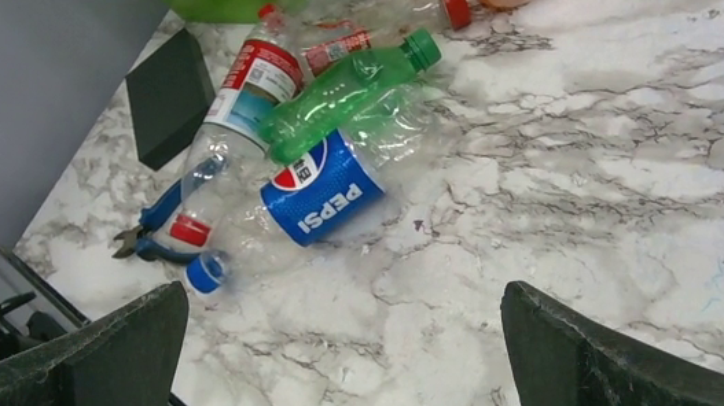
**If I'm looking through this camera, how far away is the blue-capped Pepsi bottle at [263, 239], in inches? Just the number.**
18.4

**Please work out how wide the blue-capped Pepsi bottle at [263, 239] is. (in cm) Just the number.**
5.8

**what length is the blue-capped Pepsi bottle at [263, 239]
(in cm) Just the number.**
23.4

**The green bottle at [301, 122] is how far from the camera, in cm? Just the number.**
42.9

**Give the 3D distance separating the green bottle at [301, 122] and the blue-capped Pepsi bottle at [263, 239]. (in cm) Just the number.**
10.8

